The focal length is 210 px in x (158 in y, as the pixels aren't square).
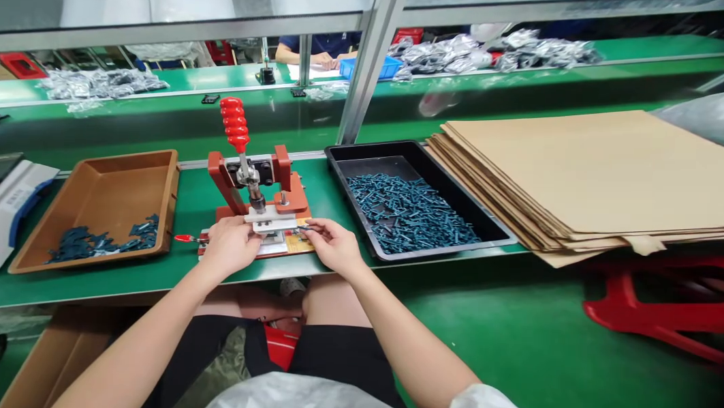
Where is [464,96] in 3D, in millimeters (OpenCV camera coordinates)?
(561, -842, 1510)

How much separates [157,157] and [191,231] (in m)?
0.31

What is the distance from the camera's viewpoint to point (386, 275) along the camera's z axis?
1.93 meters

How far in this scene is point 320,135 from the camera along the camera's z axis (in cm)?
114.6

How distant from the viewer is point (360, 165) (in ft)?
1.99

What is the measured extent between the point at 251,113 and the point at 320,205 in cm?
113.5

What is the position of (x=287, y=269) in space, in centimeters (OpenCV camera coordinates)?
(-13.5, 16.6, 38.8)

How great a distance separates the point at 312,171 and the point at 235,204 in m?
0.27

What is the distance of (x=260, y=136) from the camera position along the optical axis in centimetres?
135.5

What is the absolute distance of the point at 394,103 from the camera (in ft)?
5.01

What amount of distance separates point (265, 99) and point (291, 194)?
107.1cm

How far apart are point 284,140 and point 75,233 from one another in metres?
1.20

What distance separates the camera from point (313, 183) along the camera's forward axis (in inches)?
21.60

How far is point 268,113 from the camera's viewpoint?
1154 mm

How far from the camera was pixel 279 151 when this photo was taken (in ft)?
0.91

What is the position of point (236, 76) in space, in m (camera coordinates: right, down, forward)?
(-1.889, -2.703, 2.836)

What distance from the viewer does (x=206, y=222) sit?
0.41 metres
